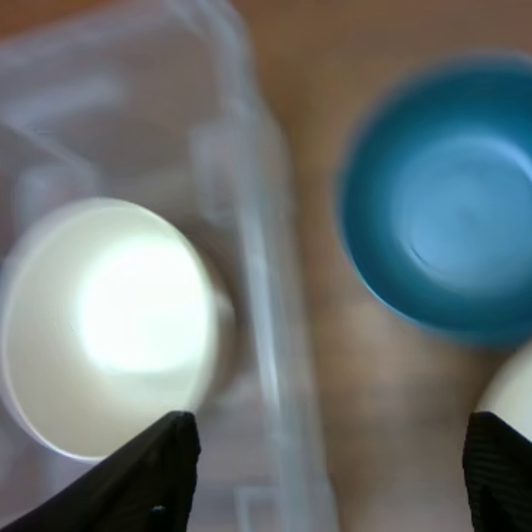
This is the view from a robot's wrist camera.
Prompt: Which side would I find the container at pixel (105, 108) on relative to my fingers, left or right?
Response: Left.

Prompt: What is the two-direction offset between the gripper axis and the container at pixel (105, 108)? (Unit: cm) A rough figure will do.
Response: Left: 15 centimeters, then up: 3 centimeters.

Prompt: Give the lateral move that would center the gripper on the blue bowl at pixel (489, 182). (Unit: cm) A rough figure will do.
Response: Right: 12 centimeters.

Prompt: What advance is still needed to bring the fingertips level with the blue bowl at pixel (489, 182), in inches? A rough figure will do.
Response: Approximately 10 inches.

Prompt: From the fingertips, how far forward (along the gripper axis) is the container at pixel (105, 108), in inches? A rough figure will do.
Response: Approximately 11 inches.

